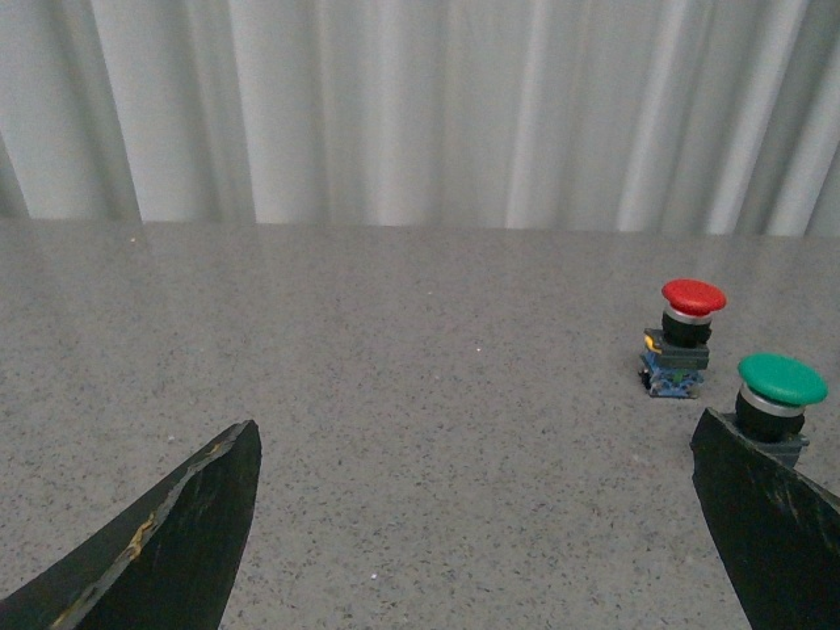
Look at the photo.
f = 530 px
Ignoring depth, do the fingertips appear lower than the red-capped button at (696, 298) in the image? yes
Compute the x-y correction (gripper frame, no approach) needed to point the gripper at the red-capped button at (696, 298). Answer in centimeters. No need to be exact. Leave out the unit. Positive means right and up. 16, -8
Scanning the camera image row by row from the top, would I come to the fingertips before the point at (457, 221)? no
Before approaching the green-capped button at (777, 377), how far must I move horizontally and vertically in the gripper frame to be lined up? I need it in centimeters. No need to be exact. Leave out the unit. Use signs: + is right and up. 16, -8
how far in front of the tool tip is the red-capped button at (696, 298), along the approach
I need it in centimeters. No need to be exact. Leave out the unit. 21
